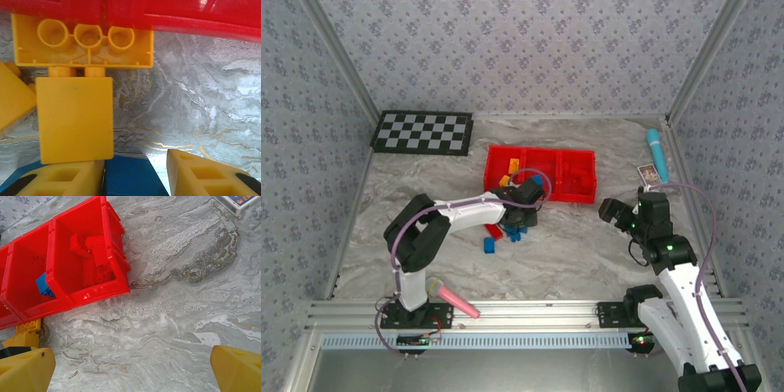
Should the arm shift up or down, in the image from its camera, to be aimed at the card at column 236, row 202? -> up
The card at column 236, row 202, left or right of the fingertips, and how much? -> right: 160 mm
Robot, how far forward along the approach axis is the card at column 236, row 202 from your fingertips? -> about 205 mm
